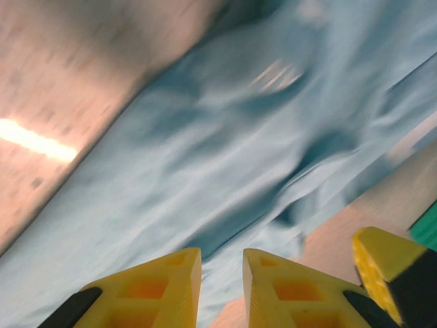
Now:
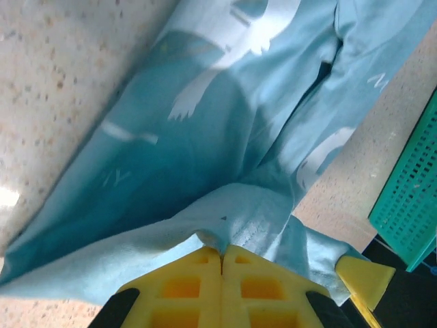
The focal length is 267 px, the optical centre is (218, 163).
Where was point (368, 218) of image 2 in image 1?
[408, 230]
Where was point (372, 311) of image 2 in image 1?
moved
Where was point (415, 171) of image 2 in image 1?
out of view
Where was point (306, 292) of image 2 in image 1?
on the gripper
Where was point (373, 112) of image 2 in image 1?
out of view
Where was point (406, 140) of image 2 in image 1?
out of view
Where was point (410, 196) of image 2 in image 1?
out of view
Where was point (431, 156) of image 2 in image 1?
out of view
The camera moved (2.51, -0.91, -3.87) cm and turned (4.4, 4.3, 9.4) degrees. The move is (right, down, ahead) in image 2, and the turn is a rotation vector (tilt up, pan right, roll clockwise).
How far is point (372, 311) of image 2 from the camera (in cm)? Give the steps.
In image 1: it moved, so can't triangulate
Depth ~ 18.3 cm
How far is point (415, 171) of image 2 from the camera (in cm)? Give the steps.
In image 1: out of view, so can't triangulate
Depth ~ 43.7 cm
